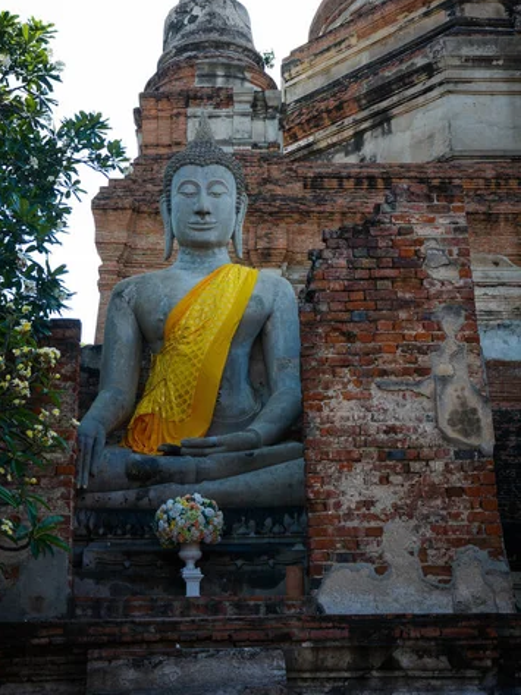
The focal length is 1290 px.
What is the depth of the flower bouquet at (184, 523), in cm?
649.6
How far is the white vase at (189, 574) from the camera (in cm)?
642.2
